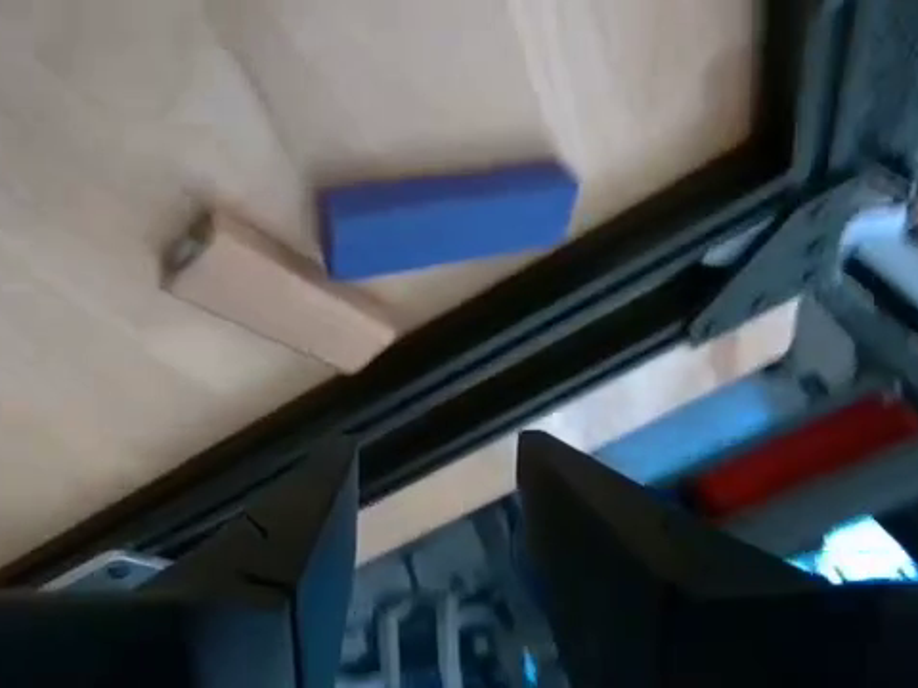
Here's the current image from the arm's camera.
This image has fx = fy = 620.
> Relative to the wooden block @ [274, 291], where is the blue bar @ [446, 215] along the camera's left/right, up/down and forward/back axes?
5.0 cm to the right, 2.1 cm up, 0.4 cm back
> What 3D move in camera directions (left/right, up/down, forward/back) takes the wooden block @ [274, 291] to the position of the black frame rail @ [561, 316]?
9.8 cm to the right, 0.5 cm down, 4.5 cm forward
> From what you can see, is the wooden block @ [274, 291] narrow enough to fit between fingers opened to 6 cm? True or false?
true
